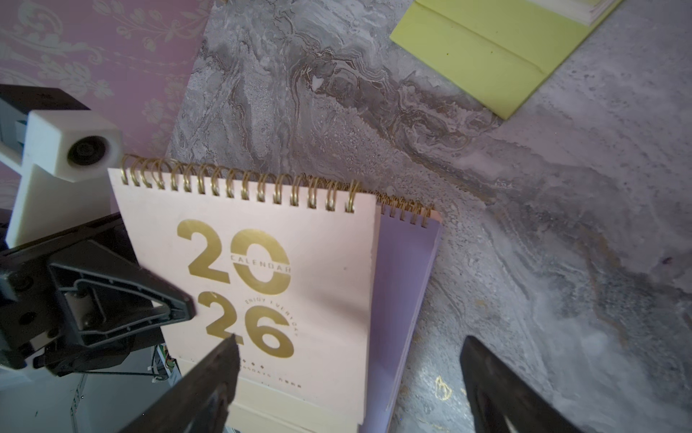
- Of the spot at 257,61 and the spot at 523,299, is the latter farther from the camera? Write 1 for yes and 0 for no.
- 0
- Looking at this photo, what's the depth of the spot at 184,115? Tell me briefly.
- Around 51.7 centimetres.
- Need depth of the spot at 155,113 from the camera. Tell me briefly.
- About 55.1 centimetres.
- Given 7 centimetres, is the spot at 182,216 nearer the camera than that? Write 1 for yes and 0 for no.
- 0
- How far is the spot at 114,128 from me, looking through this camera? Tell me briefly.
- 14.9 centimetres or so.
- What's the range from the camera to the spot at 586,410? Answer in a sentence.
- I'd estimate 15.7 centimetres.
